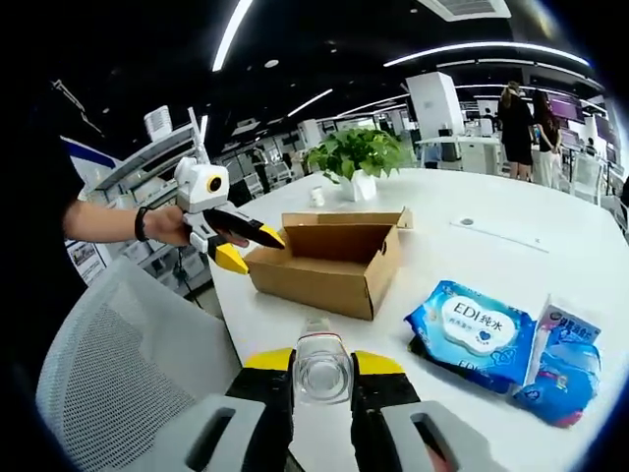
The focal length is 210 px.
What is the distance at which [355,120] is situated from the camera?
17.215ft

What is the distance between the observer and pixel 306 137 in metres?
5.41

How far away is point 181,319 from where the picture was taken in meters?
0.29

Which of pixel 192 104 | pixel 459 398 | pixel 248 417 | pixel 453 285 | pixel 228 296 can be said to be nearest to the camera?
pixel 248 417

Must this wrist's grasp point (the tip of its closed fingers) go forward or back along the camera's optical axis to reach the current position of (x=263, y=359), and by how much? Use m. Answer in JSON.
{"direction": "back", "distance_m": 0.042}

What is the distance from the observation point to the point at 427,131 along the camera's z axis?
429.2 centimetres

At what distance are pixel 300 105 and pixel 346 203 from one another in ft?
17.45

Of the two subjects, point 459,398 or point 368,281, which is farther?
point 368,281

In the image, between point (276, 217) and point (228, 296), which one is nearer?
point (228, 296)

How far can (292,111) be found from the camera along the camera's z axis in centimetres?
477.3

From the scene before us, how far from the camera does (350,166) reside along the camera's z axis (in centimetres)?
65.3

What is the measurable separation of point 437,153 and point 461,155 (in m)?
1.12

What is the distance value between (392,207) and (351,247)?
1.030 ft

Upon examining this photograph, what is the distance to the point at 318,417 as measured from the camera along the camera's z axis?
193 mm

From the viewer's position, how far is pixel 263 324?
1.200ft

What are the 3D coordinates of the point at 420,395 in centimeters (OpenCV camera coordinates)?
(11.3, 16.5, 18.0)

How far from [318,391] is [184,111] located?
14.272 ft

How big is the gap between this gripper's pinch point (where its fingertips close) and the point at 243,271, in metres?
0.15

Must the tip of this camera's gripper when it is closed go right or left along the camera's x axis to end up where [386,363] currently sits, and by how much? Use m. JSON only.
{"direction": "right", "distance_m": 0.019}

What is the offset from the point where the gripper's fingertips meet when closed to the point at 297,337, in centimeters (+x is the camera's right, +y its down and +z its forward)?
(-5.3, 8.3, 19.1)

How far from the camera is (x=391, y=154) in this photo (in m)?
0.67

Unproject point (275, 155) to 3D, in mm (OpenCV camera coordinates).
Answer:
(-1369, -2836, 5472)

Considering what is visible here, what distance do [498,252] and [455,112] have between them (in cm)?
569.9

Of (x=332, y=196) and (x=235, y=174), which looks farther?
(x=235, y=174)

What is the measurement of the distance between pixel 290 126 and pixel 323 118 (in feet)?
3.31

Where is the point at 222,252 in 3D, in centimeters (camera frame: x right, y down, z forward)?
(-12.0, -0.1, 22.9)

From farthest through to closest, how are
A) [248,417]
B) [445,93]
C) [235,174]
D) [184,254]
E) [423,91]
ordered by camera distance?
1. [235,174]
2. [423,91]
3. [445,93]
4. [184,254]
5. [248,417]
